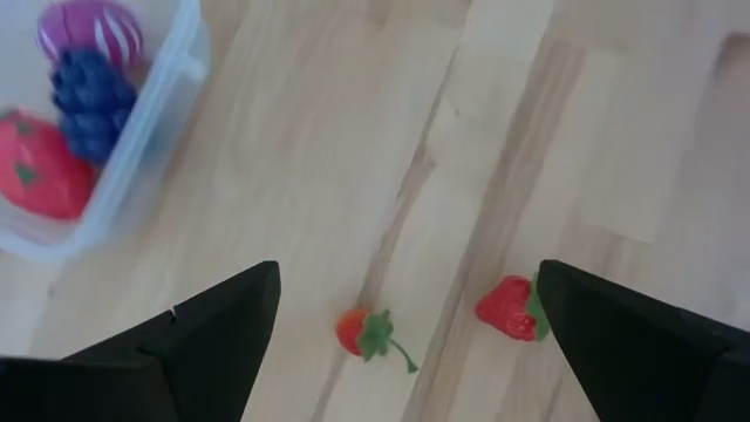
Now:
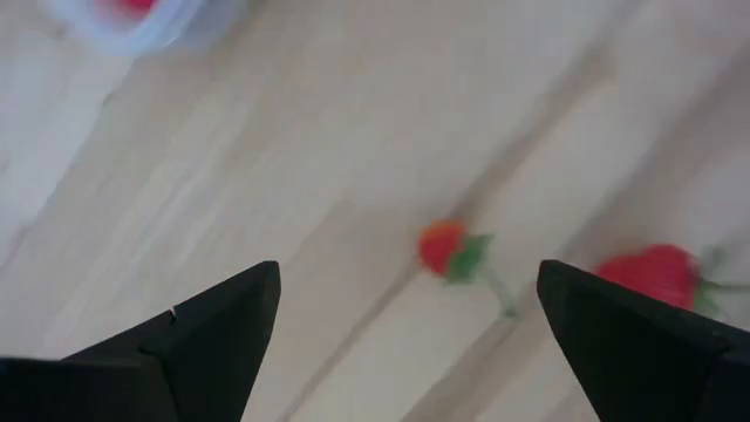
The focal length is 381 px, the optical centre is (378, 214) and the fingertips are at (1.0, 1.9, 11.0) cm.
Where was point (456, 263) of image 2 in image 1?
[368, 341]
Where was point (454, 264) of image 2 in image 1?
[365, 343]
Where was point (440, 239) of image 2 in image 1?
[350, 324]
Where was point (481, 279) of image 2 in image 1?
[392, 347]
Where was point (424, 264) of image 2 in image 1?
[345, 349]
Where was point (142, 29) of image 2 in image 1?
[75, 234]
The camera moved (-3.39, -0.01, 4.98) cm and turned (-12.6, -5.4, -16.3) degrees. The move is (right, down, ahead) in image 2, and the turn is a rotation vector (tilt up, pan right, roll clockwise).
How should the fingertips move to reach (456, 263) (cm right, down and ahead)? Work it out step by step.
Same point in image 1: (368, 341)
Lens distortion: small
Corrected for the turn = (368, 341) rotated by (12.6, 5.4, 16.3) degrees = (381, 251)
Shift in x = 381 - 456 = -75 px
Pixels from centre = 381 - 378 = 3 px
Depth = (focal length * move right - pixels from centre * move ahead) / shift = (381 * (-3.39) - 3 * 4.98) / (-75) = (-1291.59 - 14.94) / (-75) = -1306.53 / (-75) = 17.4 cm
Right of the camera = (x - centre x) * depth / focal length = (456 - 378) * 17.4 / 381 = 3.6 cm
Down from the camera = (y - centre y) * depth / focal length = (263 - 214) * 17.4 / 381 = 2.2 cm
Offset = (right, down, depth) - fingertips = (3.6, 2.2, 17.4) - (1.0, 1.9, 11.0) = (2.6, 0.3, 6.4) cm
Is that point where the fingertips would close? no
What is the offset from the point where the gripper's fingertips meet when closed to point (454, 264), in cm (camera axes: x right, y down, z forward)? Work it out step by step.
Same point in image 1: (365, 343)
Lens distortion: small
Corrected for the turn = (365, 343) rotated by (12.6, 5.4, 16.3) degrees = (378, 252)
Shift in x = 378 - 454 = -76 px
Pixels from centre = 378 - 378 = 0 px
Depth = (focal length * move right - pixels from centre * move ahead) / shift = (381 * (-3.39) - 0 * 4.98) / (-76) = (-1291.59 - 0) / (-76) = -1291.59 / (-76) = 17.0 cm
Right of the camera = (x - centre x) * depth / focal length = (454 - 378) * 17.0 / 381 = 3.4 cm
Down from the camera = (y - centre y) * depth / focal length = (264 - 214) * 17.0 / 381 = 2.2 cm
Offset = (right, down, depth) - fingertips = (3.4, 2.2, 17.0) - (1.0, 1.9, 11.0) = (2.4, 0.3, 6.0) cm
Is that point where the fingertips would close? no
